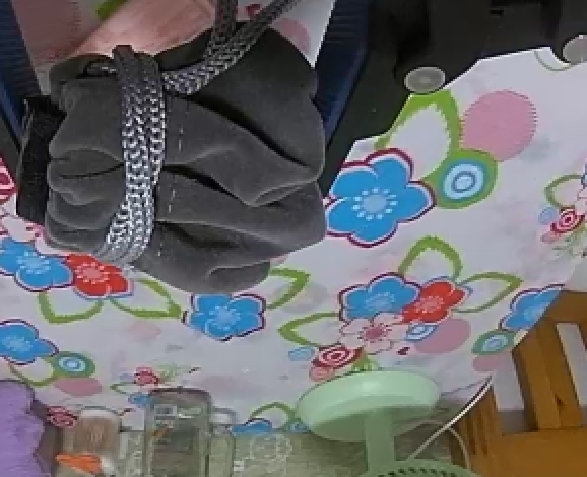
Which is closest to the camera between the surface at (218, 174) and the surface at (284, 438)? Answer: the surface at (218, 174)
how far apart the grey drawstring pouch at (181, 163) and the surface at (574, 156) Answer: 36.1 cm
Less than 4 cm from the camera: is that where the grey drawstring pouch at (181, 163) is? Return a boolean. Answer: false
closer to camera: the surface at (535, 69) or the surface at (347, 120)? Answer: the surface at (347, 120)
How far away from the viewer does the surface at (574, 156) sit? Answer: 36.8 cm
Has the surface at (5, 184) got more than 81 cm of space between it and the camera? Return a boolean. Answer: false
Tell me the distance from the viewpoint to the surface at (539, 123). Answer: 34.6 cm
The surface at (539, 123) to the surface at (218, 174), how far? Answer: 31.5 cm
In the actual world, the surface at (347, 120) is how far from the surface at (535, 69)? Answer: 27.5 cm
